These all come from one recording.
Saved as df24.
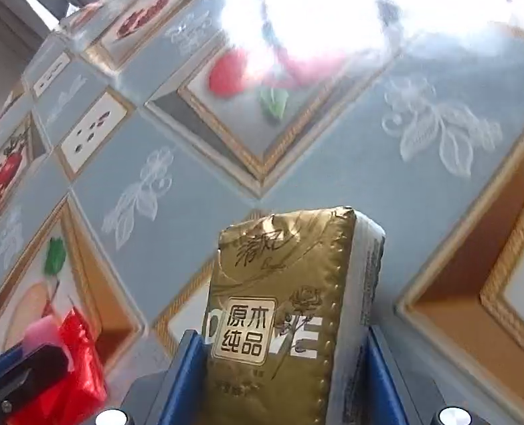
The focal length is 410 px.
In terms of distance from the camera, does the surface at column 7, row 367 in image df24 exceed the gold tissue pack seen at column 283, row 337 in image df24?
yep
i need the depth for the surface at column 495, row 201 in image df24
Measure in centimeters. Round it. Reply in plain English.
Looks like 13 centimetres.
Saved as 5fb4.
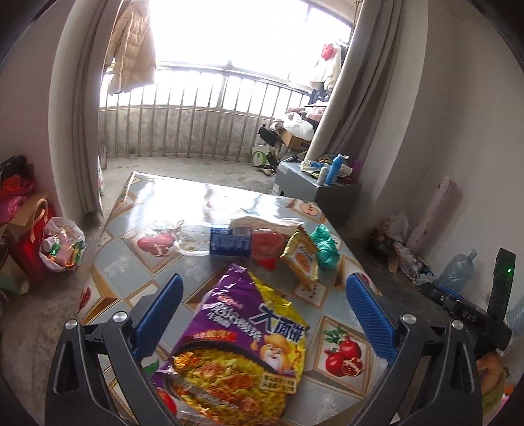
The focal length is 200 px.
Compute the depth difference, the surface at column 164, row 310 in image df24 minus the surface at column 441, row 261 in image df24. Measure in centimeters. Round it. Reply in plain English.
by 4 centimetres
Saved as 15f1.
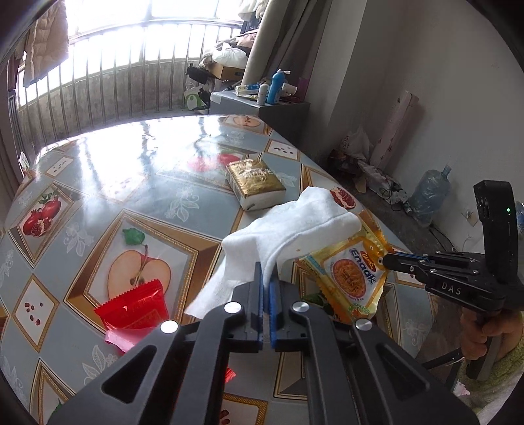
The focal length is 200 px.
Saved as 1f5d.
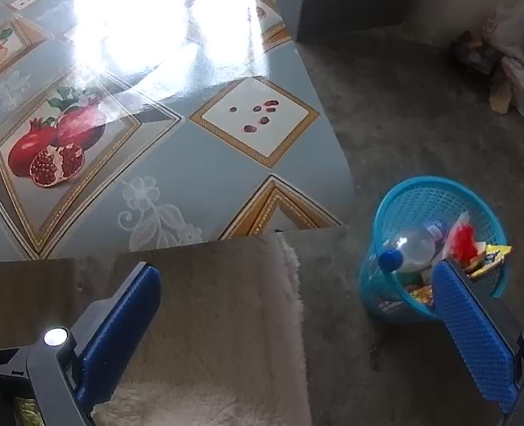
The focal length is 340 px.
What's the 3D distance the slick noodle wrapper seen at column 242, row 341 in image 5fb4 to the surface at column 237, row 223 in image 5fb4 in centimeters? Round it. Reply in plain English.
Roughly 22 centimetres in a straight line.
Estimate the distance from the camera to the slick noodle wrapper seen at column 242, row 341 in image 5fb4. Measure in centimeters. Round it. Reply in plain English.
21 centimetres from the camera.
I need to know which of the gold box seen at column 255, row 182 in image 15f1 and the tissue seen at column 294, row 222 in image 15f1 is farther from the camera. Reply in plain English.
Farther: the gold box
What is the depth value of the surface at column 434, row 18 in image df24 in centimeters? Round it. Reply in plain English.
About 18 centimetres.
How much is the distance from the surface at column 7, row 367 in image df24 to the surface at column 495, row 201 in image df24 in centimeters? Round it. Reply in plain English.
Roughly 21 centimetres.
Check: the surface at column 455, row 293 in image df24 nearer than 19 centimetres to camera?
yep
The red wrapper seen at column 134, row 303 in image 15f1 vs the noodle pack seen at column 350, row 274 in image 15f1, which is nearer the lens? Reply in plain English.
It's the red wrapper.
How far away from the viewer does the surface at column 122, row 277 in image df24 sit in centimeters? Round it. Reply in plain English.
19 centimetres, roughly.
